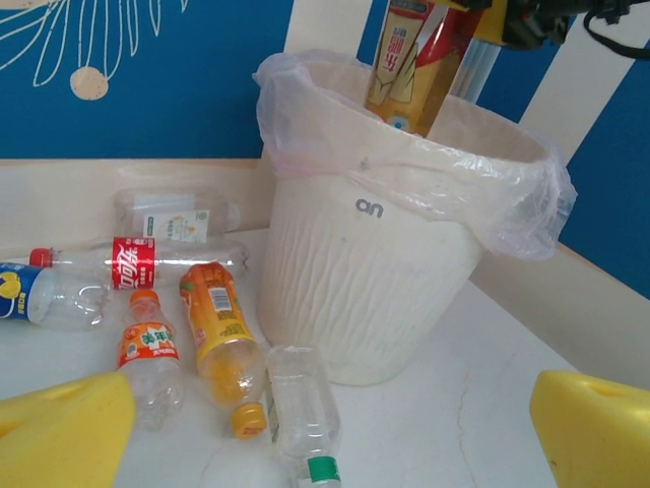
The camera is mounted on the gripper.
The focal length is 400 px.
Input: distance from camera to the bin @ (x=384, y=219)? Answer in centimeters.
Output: Approximately 32.6 cm.
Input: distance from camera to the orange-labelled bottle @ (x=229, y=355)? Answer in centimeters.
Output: Approximately 38.9 cm.
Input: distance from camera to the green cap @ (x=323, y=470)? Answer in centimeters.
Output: Approximately 32.6 cm.
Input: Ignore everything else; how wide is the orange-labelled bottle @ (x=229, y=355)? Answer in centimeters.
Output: Approximately 5.7 cm.
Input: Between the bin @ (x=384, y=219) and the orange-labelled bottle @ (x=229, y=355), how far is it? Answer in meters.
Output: Approximately 0.202 m.
